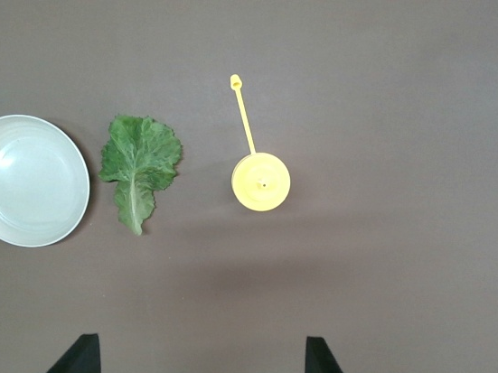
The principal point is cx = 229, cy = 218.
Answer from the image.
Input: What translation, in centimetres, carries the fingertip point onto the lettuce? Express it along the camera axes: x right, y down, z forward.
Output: [-12.3, -13.6, 35.4]
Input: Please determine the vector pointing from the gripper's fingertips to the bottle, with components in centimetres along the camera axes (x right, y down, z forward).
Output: [4.5, -9.8, 19.6]
